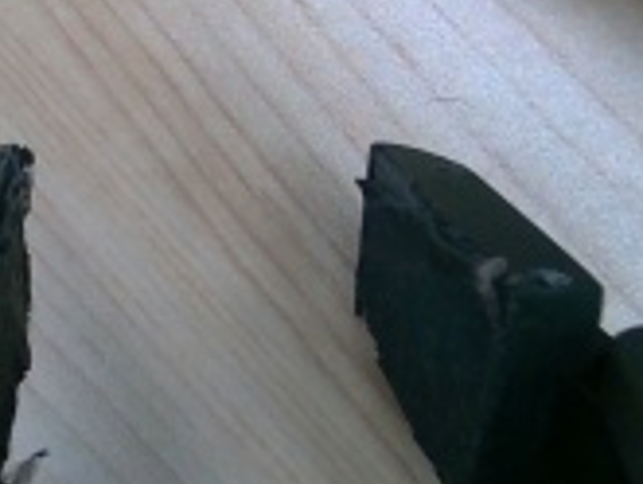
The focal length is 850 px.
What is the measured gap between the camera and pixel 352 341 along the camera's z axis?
0.127 m

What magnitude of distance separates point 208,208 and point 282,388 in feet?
0.095

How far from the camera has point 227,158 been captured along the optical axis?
0.133 meters

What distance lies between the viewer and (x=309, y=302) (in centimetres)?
12.8

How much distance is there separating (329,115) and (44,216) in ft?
0.162

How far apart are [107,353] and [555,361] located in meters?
0.075

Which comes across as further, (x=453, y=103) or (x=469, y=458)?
(x=453, y=103)

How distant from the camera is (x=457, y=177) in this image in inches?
3.73

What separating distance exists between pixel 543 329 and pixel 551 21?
0.067 m

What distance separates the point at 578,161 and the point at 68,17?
0.274 feet

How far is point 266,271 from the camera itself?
0.130 metres

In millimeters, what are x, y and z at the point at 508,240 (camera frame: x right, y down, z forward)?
(16, 0, 82)

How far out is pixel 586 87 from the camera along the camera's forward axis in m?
0.128

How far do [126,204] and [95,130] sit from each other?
0.014m

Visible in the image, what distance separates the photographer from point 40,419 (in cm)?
13.2

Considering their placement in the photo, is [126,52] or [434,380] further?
[126,52]

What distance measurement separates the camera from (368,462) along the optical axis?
125mm

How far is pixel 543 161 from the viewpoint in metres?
0.127

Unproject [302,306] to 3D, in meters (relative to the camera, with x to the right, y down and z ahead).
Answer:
(-0.003, 0.009, 0.129)

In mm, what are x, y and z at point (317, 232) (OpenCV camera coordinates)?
(-1, -2, 130)

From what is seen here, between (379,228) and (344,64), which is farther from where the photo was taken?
(344,64)
